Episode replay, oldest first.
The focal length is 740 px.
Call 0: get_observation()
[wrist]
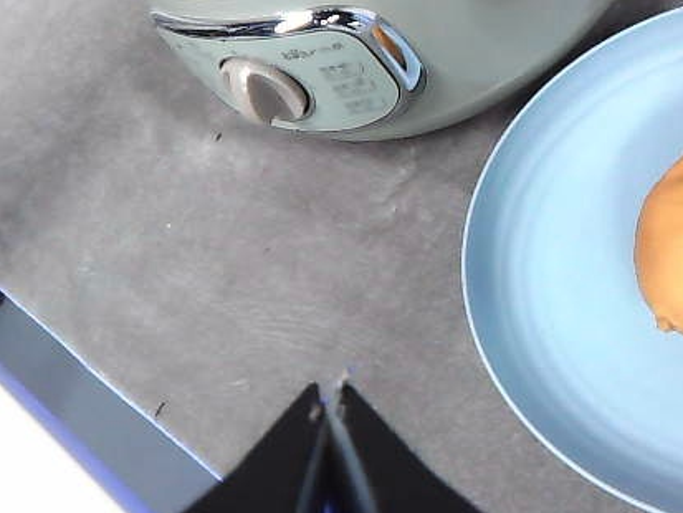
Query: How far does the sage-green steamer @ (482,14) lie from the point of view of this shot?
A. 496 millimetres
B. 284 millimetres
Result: B
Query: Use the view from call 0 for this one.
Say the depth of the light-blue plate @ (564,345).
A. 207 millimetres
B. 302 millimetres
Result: B
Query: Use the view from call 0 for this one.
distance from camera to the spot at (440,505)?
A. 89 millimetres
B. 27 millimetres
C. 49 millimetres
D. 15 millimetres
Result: A
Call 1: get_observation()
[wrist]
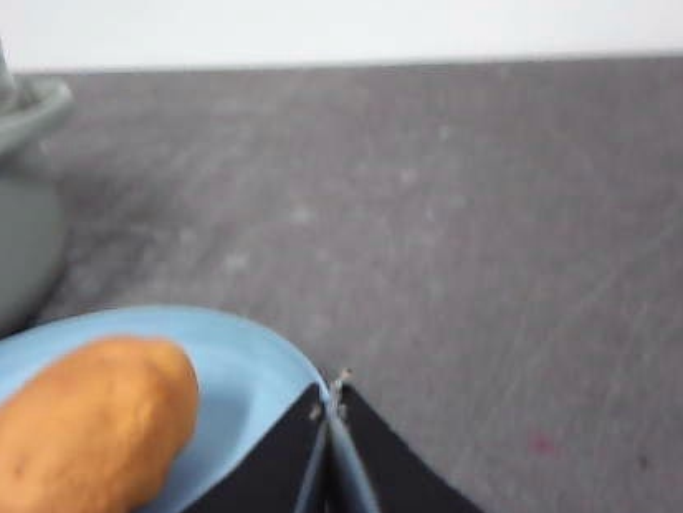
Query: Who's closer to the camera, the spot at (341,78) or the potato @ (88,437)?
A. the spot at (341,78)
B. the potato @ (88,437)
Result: B
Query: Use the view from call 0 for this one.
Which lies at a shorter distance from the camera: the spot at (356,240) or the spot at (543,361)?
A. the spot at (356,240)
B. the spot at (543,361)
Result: B
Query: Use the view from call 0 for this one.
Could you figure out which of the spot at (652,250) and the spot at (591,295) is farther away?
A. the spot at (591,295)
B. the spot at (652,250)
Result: A
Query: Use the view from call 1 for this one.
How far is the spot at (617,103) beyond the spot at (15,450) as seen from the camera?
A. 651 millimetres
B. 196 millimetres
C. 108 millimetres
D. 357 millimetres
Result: D
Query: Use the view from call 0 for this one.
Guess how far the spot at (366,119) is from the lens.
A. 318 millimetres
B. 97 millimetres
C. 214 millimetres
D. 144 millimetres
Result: A
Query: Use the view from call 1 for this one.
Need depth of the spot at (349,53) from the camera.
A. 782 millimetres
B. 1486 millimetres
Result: A
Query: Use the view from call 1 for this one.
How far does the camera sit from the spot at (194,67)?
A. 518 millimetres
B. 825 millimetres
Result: B
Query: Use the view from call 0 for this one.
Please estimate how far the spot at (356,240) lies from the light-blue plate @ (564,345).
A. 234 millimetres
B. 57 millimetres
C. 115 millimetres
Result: C
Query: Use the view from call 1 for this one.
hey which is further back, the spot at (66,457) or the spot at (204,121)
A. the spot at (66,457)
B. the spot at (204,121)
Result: B
